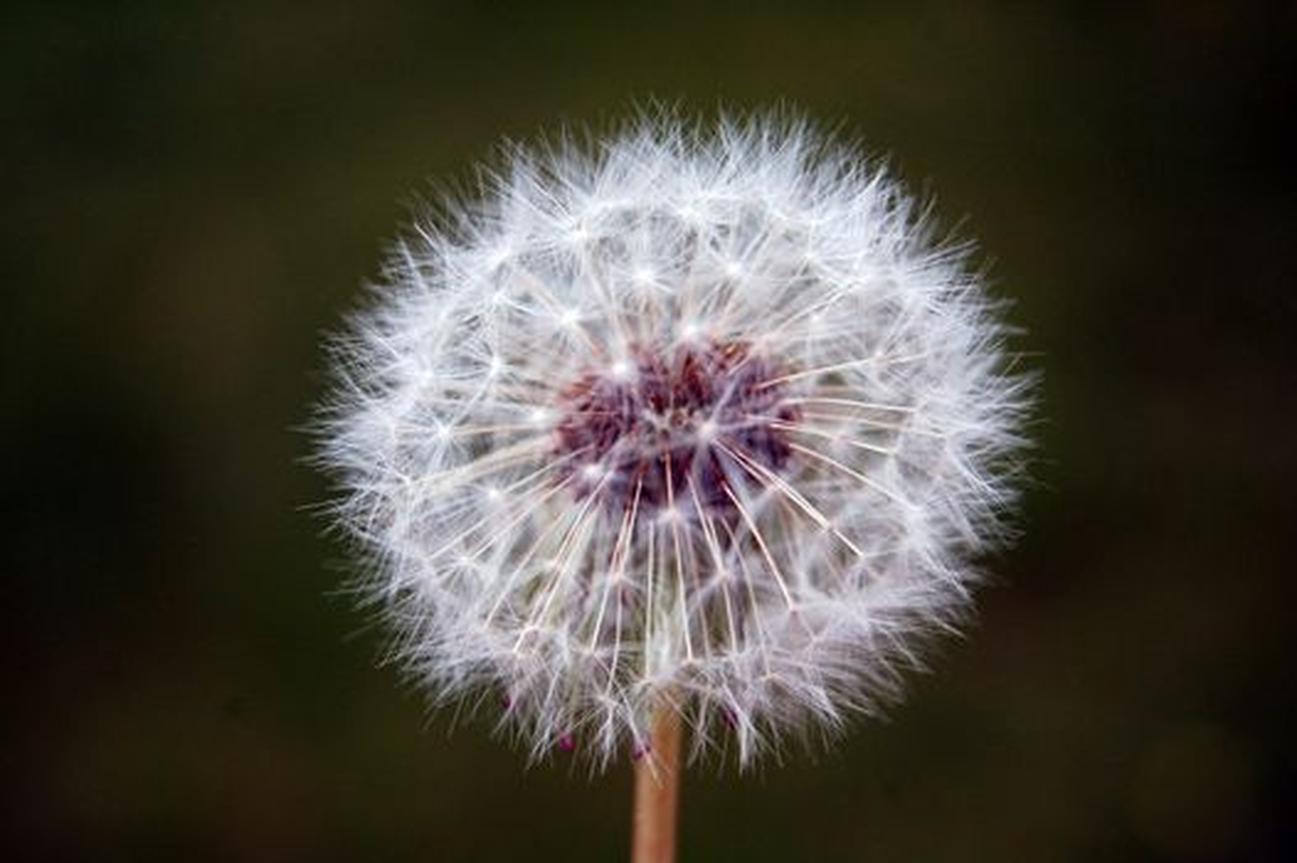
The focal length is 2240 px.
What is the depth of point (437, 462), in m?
0.134
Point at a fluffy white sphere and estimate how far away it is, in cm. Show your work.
Pixel: (674, 437)
Opposite edges: (339, 511), (1004, 358)
Size in pixels = √((1004 − 339)² + (511 − 358)²) = 682 px
Real size ≈ 4.0 cm
Distance from the camera = focal length × real size / size in pixels = 2240 × 4.0 / 682 = 13.1 cm
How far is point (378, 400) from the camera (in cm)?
13.6
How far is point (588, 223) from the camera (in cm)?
13.6
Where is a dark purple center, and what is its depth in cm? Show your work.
Pixel: (676, 430)
Opposite edges: (556, 449), (795, 410)
Size in pixels = √((795 − 556)² + (449 − 410)²) = 242 px
Real size ≈ 1.4 cm
Distance from the camera = focal length × real size / size in pixels = 2240 × 1.4 / 242 = 13.0 cm
